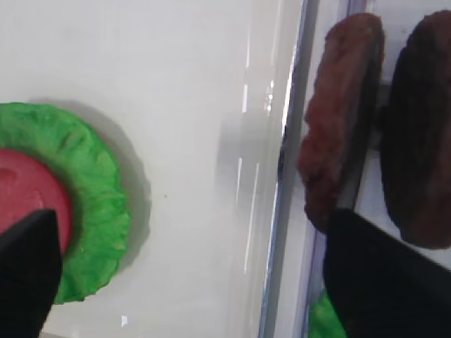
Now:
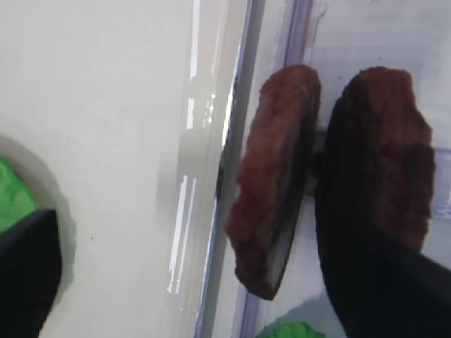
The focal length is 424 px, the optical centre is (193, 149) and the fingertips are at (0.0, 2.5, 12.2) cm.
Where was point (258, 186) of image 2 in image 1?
[326, 122]
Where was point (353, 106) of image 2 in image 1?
[418, 52]
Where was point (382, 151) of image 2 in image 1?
[449, 82]
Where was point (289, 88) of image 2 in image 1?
[354, 31]
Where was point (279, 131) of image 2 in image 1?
[346, 70]
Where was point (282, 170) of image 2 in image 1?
[350, 107]
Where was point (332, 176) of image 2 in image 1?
[397, 124]
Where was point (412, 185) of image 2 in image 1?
out of view
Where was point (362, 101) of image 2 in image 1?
[428, 43]
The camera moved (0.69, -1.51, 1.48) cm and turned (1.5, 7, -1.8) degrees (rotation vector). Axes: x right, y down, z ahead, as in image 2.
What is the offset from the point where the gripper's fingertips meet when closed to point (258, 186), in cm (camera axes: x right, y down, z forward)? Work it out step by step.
Match in image 1: (326, 122)
Lens distortion: small
Corrected for the turn = (326, 122) rotated by (-1.5, -7, 1.8) degrees = (271, 137)
Shift in y = 137 − 186 = -49 px
Pixels from centre = 137 − 149 = -12 px
Depth = (focal length × move down − pixels from centre × move ahead) ÷ shift = (424 × (-1.51) − (-12) × 1.48) ÷ (-49) = (-640.24 − (-17.76)) ÷ (-49) = -622.48 ÷ (-49) = 12.7 cm
Right of the camera = (x − centre x) × depth ÷ focal length = (258 − 193) × 12.7 ÷ 424 = 1.9 cm
Down from the camera = (y − centre y) × depth ÷ focal length = (186 − 149) × 12.7 ÷ 424 = 1.1 cm
Offset = (right, down, depth) − fingertips = (1.9, 1.1, 12.7) − (0.0, 2.5, 12.2) = (1.9, -1.4, 0.5) cm
Between the fingers? maybe
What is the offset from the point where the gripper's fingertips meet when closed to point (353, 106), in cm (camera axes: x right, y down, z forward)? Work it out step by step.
Match in image 1: (418, 52)
Lens distortion: small
Corrected for the turn = (418, 52) rotated by (-1.5, -7, 1.8) degrees = (357, 74)
Shift in y = 74 − 106 = -32 px
Pixels from centre = 74 − 149 = -75 px
Depth = (focal length × move down − pixels from centre × move ahead) ÷ shift = (424 × (-1.51) − (-75) × 1.48) ÷ (-32) = (-640.24 − (-111)) ÷ (-32) = -529.24 ÷ (-32) = 16.5 cm
Right of the camera = (x − centre x) × depth ÷ focal length = (353 − 193) × 16.5 ÷ 424 = 6.2 cm
Down from the camera = (y − centre y) × depth ÷ focal length = (106 − 149) × 16.5 ÷ 424 = -1.7 cm
Offset = (right, down, depth) − fingertips = (6.2, -1.7, 16.5) − (0.0, 2.5, 12.2) = (6.2, -4.2, 4.3) cm
Between the fingers? no
